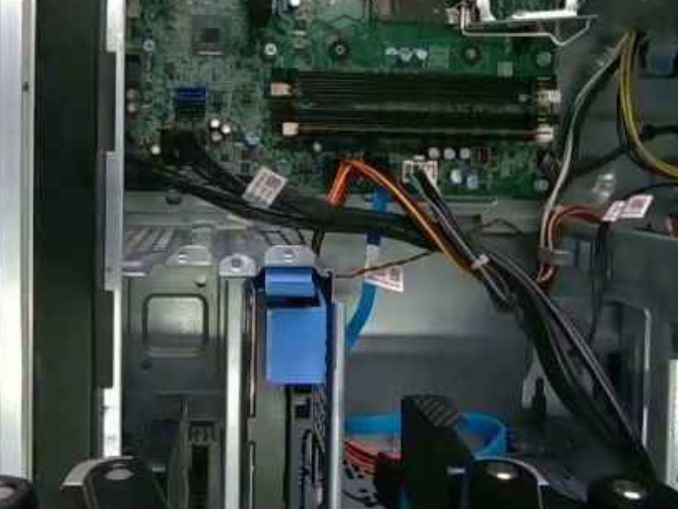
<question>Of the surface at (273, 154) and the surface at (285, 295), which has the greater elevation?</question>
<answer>The surface at (285, 295) is higher.</answer>
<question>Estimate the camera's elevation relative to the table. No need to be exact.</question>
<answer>It's 38 centimetres up.</answer>
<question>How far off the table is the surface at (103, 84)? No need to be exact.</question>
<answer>Its height is 17 centimetres.</answer>
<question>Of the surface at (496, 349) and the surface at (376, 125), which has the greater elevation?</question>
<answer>The surface at (376, 125) is higher.</answer>
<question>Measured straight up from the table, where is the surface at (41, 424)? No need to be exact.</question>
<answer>Its height is 17 centimetres.</answer>
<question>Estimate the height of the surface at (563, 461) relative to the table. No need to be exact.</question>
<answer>It's 3 centimetres up.</answer>
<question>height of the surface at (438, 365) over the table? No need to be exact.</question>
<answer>Its height is 0 centimetres.</answer>
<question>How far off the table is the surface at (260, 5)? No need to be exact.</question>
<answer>It's 8 centimetres up.</answer>
